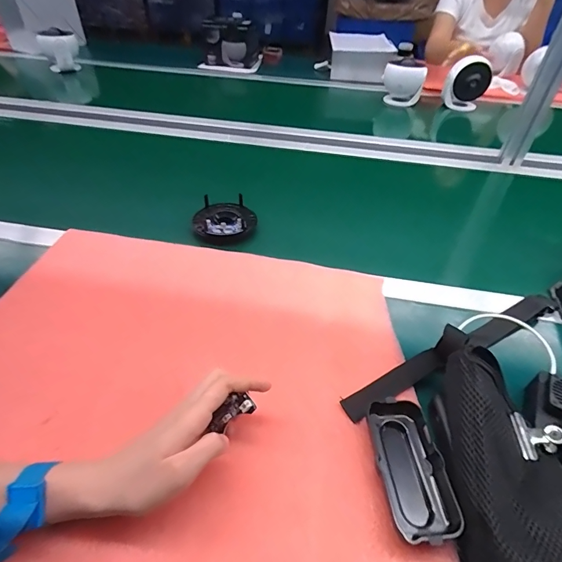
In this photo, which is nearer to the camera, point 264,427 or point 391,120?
point 264,427

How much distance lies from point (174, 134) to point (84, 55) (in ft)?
2.50

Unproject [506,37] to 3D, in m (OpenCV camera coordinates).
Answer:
(0.765, -0.824, 1.237)

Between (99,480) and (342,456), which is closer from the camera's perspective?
(99,480)

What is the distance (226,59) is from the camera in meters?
1.27

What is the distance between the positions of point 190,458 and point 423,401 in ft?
0.79

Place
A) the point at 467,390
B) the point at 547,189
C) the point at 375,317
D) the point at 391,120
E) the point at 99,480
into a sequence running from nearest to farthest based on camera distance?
the point at 99,480 < the point at 467,390 < the point at 375,317 < the point at 547,189 < the point at 391,120

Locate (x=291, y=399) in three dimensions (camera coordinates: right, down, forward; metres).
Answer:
(0.010, 0.121, 0.371)

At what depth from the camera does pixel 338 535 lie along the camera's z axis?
0.934 ft

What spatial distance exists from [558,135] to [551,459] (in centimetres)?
143.8

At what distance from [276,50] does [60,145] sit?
0.91m

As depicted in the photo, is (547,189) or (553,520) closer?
(553,520)

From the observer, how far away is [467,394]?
315 millimetres

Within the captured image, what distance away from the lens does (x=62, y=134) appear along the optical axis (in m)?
0.91

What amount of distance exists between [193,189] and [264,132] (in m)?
0.30

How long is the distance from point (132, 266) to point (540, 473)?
494 millimetres

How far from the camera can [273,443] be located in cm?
33.3

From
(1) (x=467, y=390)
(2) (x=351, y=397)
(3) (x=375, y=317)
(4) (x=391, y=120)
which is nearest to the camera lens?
(1) (x=467, y=390)

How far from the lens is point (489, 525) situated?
10.46 inches

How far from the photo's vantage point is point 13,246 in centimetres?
54.2

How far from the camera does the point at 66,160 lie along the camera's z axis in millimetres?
954

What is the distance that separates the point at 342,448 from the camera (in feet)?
1.10

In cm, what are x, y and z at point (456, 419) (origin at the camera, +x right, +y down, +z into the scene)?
(15.1, 11.9, 31.2)
